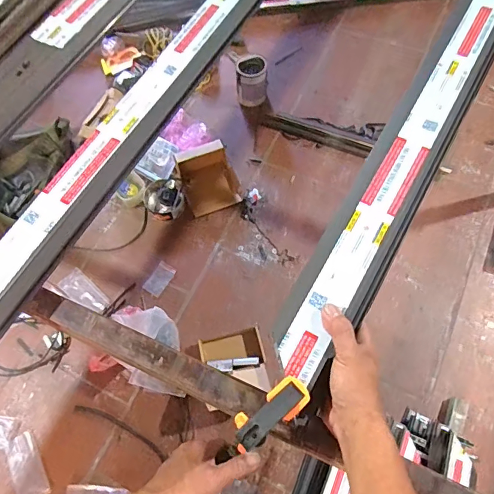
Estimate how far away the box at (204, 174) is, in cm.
155.2
